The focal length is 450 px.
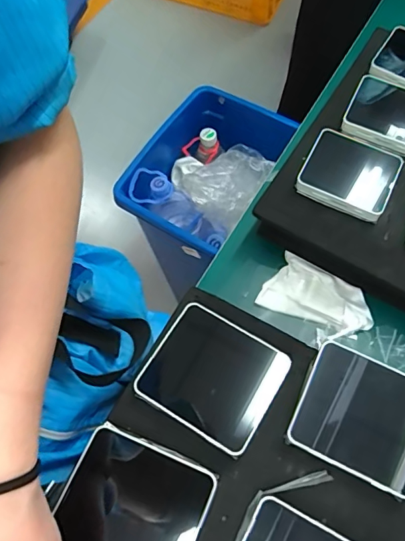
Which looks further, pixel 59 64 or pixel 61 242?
pixel 61 242

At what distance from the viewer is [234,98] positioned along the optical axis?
0.882 m

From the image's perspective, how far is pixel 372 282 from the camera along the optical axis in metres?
0.463

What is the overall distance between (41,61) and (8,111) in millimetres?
29

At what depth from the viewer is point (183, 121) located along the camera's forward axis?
929 millimetres

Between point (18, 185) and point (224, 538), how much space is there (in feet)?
0.894

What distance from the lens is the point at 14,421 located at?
0.815 ft

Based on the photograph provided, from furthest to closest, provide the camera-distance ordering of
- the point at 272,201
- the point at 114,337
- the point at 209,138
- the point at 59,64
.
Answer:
the point at 209,138, the point at 272,201, the point at 114,337, the point at 59,64

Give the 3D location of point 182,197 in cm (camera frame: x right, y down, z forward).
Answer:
(-3.5, -14.7, 92.0)

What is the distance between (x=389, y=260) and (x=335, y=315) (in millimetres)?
85

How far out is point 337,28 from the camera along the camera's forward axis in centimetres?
111.7

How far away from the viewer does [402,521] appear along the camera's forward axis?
1.017 ft

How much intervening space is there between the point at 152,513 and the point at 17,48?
0.677m

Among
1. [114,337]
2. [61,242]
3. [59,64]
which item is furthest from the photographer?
[114,337]

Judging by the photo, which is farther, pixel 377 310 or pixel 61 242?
pixel 377 310

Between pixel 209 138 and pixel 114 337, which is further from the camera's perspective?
pixel 209 138

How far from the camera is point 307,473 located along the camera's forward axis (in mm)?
332

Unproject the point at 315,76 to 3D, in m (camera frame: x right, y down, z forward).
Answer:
(0.349, -0.586, 1.341)

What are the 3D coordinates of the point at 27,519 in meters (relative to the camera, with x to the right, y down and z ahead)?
(-0.092, 0.133, 0.250)

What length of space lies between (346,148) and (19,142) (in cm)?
36.9

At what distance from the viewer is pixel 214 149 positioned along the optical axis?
0.922 m

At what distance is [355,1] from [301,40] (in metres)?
0.301

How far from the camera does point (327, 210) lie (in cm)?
48.9
